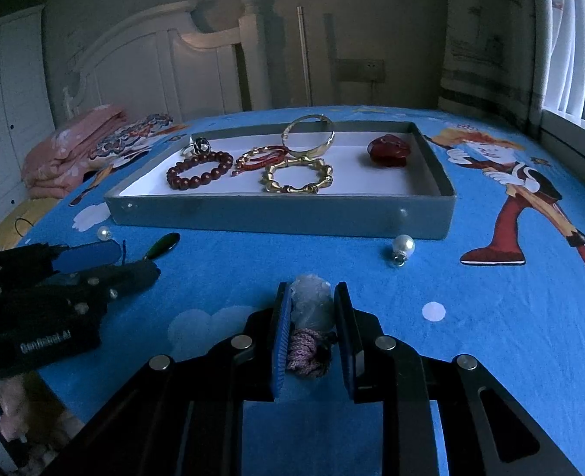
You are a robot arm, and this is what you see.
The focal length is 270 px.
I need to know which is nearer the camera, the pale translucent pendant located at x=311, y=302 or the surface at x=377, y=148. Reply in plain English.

The pale translucent pendant located at x=311, y=302 is closest.

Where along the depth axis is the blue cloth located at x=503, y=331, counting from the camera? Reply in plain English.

Close to 97mm.

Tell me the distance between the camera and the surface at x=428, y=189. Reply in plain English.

191mm from the camera.

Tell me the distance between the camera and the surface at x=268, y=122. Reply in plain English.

Around 446mm.

